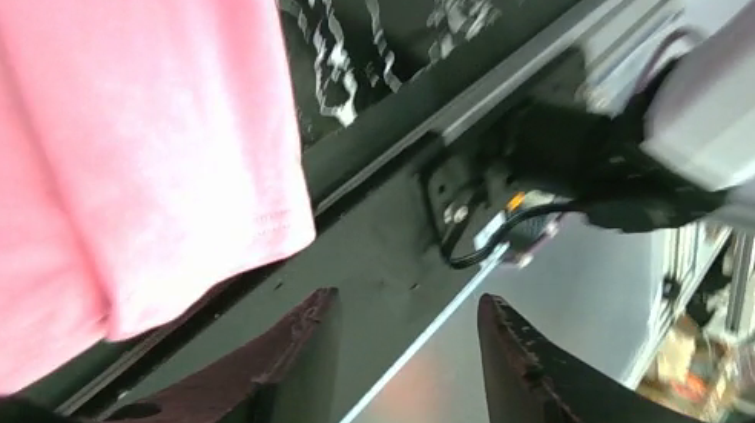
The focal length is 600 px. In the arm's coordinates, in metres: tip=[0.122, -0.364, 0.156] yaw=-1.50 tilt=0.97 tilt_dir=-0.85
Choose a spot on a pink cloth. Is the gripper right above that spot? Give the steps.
Pink cloth: at (112, 152)
Where the gripper would land: (147, 204)
Gap right in the image ≈ -0.011 m
Gap up in the image ≈ 0.022 m
Image right, in the arm's axes = (cos(yaw), sin(yaw)) = (cos(-1.50), sin(-1.50)) = (0.071, -0.997)
Image up, in the arm's axes = (-sin(yaw), cos(yaw)) = (0.997, 0.071)
Move = gap right × image right + gap up × image up = -0.011 × (0.071, -0.997) + 0.022 × (0.997, 0.071) = (0.021, 0.013) m
Target = tip + move = (0.122, -0.364) + (0.021, 0.013) = (0.143, -0.351) m
Distance to move = √(0.021² + 0.013²) = 0.025 m
Lined up (within 0.02 m)? 0.025 ≥ 0.02, so no
